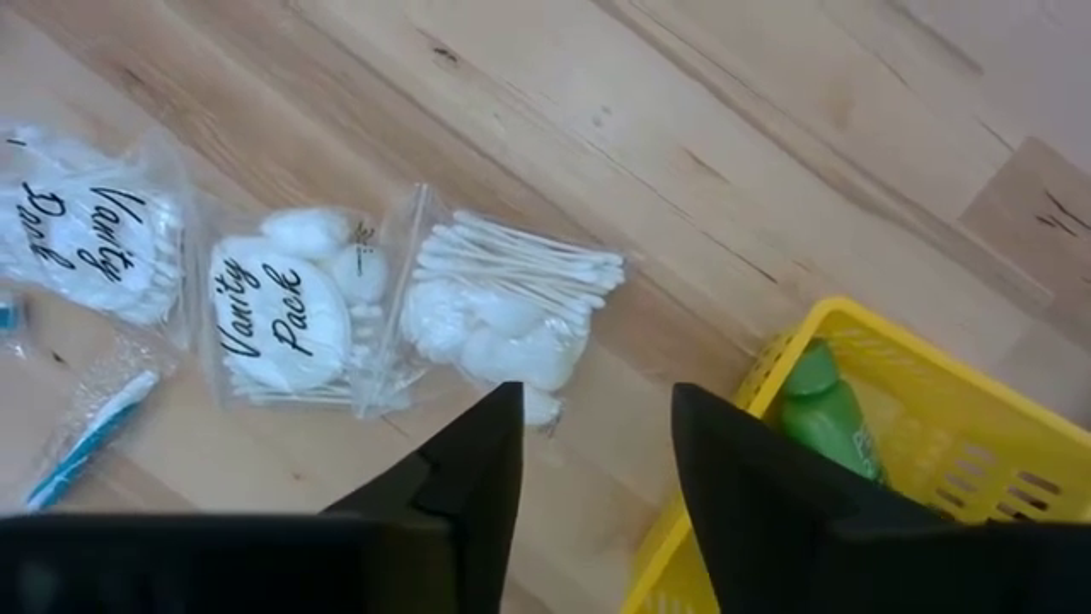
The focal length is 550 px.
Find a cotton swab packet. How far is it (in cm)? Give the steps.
Location: (495, 307)
Endpoints: (403, 255), (587, 345)
Apparent size = sqrt((587 - 403)^2 + (345 - 255)^2) = 205 px
True size: about 8.5 cm
Distance from the camera = focal length * true size / apparent size = 550 * 8.5 / 205 = 22.8 cm
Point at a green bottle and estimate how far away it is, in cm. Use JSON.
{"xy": [827, 418], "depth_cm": 20.5}
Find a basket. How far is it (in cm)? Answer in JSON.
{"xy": [955, 393], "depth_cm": 19.2}
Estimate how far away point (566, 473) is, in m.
0.25
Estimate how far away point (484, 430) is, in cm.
8.2
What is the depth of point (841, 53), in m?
0.23
